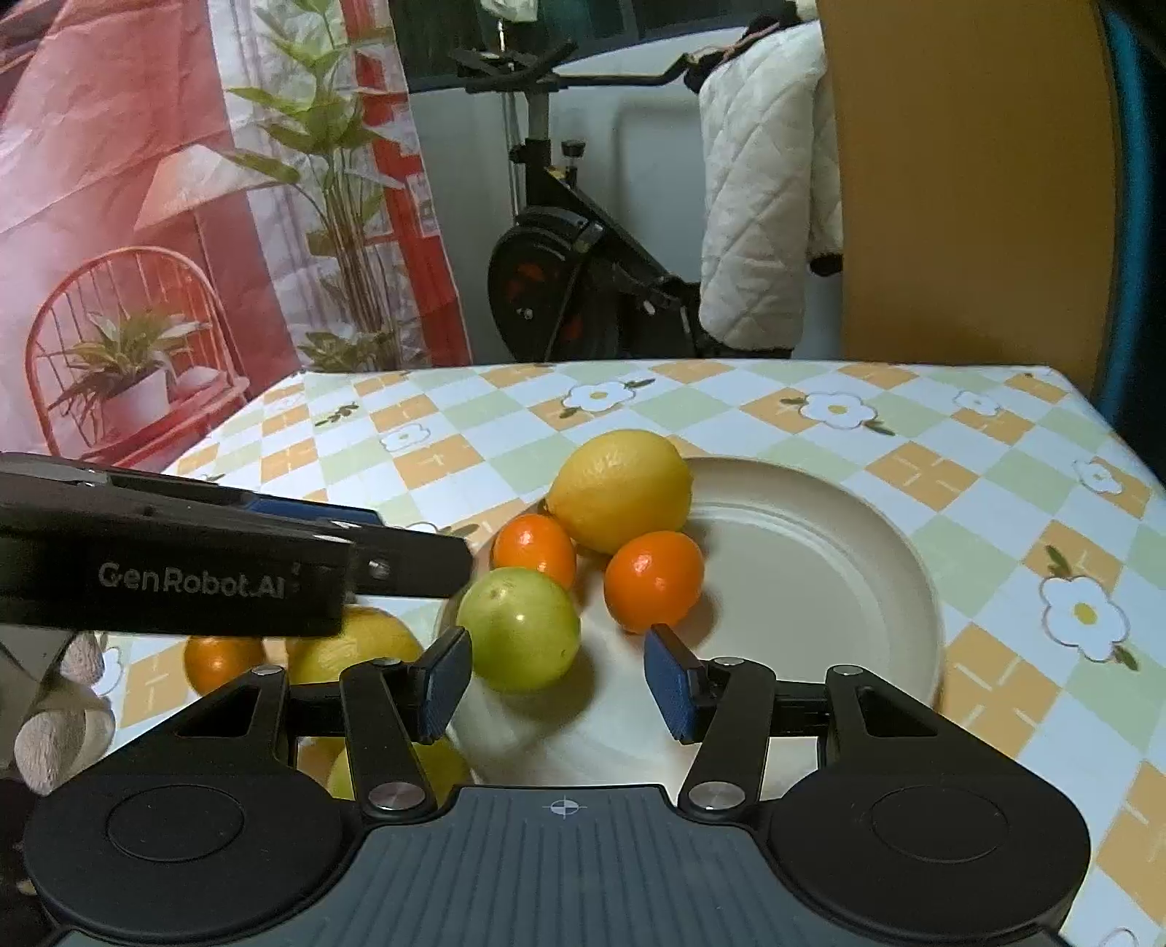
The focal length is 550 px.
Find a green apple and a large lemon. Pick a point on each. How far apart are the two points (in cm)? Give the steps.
Green apple: pixel (519, 619), depth: about 17.3 cm
Large lemon: pixel (625, 484), depth: about 22.3 cm
Difference across the image: about 6.0 cm
Depth difference = 22.3 - 17.3 = 5.0 cm
Distance = sqrt(difference across the image^2 + depth difference^2) = sqrt(6.0^2 + 5.0^2) = 7.8 cm
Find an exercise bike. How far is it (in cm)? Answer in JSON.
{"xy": [573, 287], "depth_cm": 117.2}
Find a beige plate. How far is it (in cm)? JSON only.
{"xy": [811, 583], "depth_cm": 21.2}
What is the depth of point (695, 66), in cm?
72.8
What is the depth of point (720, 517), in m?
0.26
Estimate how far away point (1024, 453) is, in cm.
25.7
